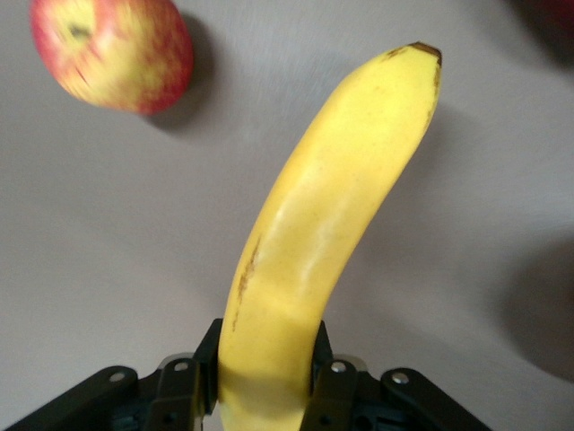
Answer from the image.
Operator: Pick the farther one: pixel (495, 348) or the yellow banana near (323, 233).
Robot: Pixel (495, 348).
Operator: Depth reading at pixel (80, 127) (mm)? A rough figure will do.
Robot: 249 mm.
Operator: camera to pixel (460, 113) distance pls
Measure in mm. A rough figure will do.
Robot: 177 mm.
